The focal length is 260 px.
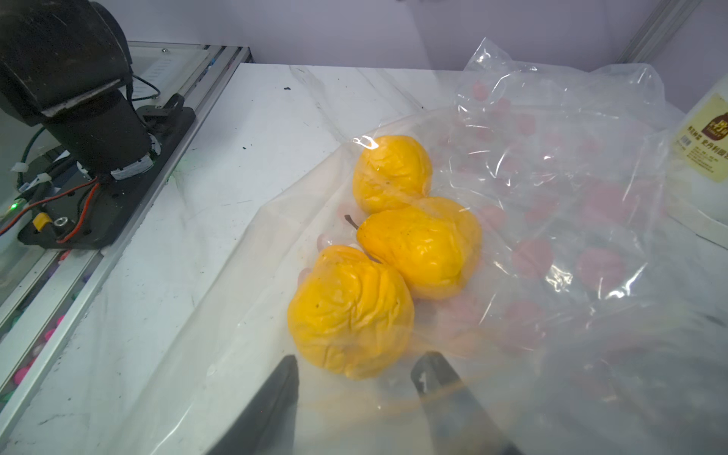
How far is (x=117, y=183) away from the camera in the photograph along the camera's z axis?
249 mm

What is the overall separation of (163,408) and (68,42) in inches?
9.38

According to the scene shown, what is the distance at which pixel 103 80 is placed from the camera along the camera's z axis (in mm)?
200

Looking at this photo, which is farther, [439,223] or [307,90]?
[307,90]

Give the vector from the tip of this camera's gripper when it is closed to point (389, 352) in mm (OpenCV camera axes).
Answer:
(15, 12, 36)

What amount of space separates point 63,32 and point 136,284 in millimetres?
171

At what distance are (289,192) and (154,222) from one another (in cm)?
12.3

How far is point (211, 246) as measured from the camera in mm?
223

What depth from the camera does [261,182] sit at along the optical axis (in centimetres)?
27.1

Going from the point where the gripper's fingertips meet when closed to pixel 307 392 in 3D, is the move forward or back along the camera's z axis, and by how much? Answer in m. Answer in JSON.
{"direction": "forward", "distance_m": 0.064}

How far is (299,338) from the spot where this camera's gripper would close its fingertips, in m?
0.048

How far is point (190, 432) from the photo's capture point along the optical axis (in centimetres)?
14.9

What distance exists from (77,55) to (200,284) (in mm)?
175

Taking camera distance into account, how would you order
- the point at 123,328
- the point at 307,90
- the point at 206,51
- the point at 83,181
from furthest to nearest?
the point at 206,51 > the point at 307,90 > the point at 83,181 > the point at 123,328

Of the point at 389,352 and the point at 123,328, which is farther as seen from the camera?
the point at 123,328

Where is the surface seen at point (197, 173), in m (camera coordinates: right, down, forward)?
(-0.176, -0.050, 0.276)

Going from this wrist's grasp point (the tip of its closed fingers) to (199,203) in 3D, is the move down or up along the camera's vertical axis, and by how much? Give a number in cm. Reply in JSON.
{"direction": "up", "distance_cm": 6.8}

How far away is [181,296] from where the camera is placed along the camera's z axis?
196 millimetres

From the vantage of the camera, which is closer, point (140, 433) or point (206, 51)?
point (140, 433)

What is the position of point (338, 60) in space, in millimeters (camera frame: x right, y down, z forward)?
(-40, -290, 491)

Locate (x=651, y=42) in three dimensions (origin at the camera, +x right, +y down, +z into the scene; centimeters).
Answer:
(51.4, -29.6, 44.8)

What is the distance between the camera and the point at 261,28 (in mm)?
456

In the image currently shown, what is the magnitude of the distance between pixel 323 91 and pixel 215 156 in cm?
18.7

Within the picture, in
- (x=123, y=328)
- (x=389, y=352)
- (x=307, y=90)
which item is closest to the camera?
(x=389, y=352)

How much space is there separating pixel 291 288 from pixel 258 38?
47.0cm

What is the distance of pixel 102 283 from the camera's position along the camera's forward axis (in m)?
0.202

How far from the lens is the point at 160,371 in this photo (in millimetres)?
167
